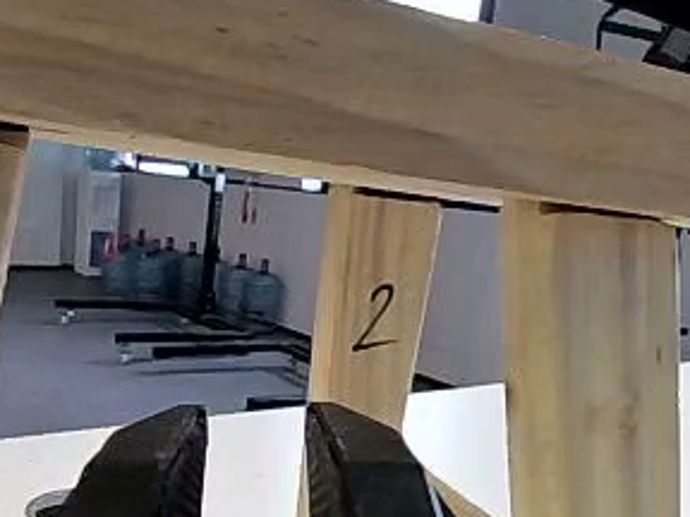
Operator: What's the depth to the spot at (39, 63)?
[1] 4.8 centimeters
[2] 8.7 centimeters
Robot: 2
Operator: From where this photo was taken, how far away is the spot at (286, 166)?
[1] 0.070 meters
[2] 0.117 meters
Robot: 2
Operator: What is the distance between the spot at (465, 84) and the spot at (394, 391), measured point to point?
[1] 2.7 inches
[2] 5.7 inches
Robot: 2
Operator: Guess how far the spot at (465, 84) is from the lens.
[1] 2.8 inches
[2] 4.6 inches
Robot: 2
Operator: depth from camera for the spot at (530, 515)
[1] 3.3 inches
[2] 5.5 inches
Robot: 2
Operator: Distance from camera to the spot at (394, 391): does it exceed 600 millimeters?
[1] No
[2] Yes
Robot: 1
